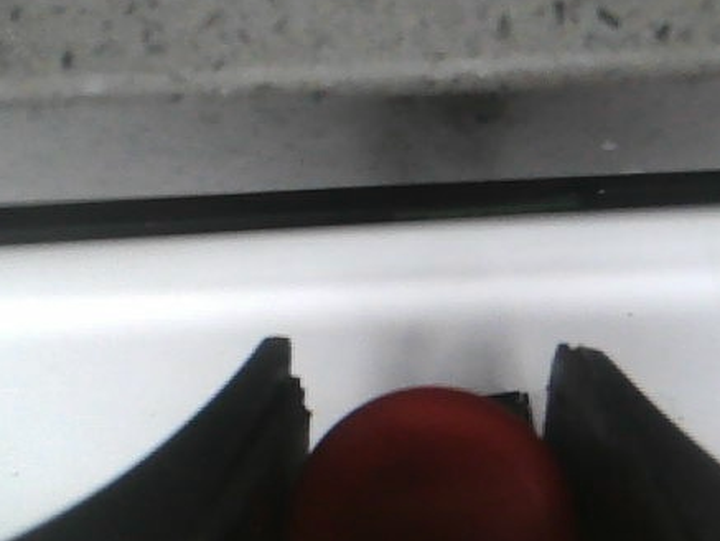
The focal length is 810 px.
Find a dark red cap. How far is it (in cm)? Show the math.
Pixel: (429, 517)
Edge pixels: (290, 519), (570, 519)
Apparent span = 570 - 290 = 280 px
Actual span ≈ 3.5 cm
Distance = focal length · actual span / apparent span = 810 · 3.5 / 280 = 10.1 cm
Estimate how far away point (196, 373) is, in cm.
18.0
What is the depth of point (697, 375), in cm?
17.8
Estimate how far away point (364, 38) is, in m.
0.095
